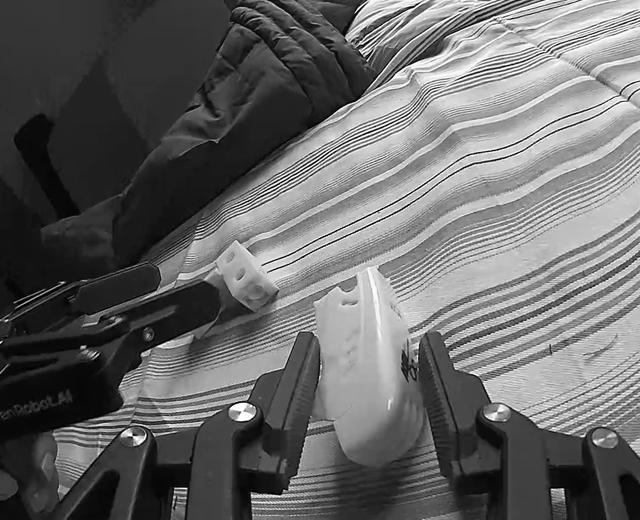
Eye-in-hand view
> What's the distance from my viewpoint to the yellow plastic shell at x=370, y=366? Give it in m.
0.11 meters.
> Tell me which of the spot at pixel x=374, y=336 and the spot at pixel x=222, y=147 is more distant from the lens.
The spot at pixel x=222, y=147.
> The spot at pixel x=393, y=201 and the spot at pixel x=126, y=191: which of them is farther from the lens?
The spot at pixel x=126, y=191.
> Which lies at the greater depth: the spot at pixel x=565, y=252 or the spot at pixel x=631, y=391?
The spot at pixel x=565, y=252.
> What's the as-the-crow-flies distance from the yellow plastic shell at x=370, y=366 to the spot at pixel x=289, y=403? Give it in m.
0.03 meters.
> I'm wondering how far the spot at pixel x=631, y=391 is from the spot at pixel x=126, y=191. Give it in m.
0.42 meters.
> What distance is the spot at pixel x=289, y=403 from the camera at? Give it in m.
0.08 meters.
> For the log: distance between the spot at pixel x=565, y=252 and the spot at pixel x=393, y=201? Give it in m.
0.10 meters.
